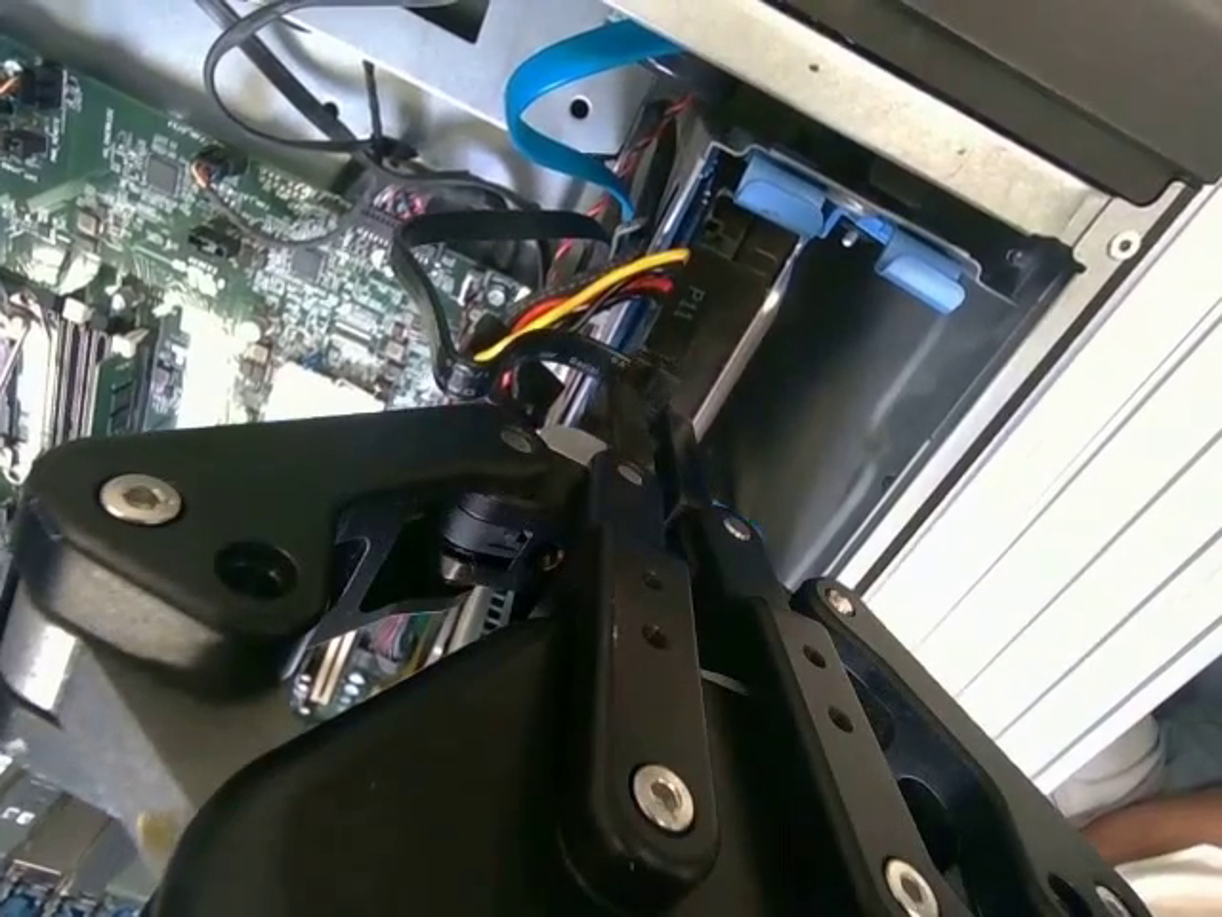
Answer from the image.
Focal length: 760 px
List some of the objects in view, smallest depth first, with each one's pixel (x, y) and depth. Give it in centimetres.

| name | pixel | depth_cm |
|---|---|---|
| blue flat cable | [617, 44] | 12.9 |
| blue plastic latch | [766, 190] | 13.8 |
| blue plastic latch | [905, 262] | 14.2 |
| yellow wire | [650, 262] | 15.1 |
| black cable | [237, 31] | 18.5 |
| black cable | [348, 220] | 28.6 |
| green circuit board | [102, 205] | 29.1 |

